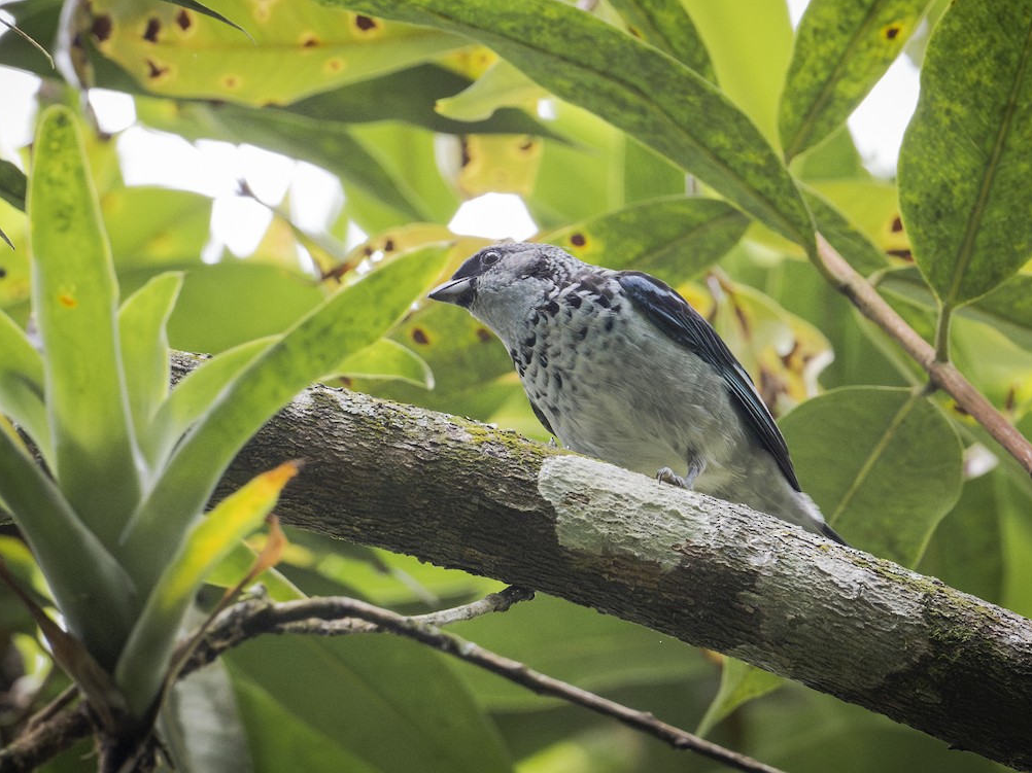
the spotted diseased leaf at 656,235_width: 0.022 m
